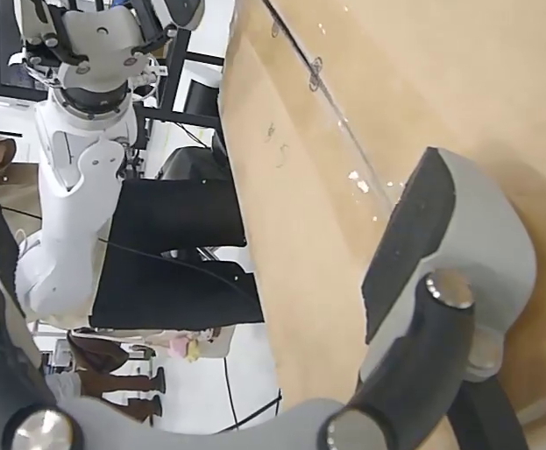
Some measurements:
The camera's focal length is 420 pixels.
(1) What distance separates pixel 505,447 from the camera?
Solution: Roughly 8cm
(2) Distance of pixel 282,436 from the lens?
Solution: Roughly 7cm
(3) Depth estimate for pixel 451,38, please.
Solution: Roughly 11cm
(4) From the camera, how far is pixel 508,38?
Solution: Roughly 10cm
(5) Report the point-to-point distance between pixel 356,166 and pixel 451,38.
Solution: Roughly 5cm
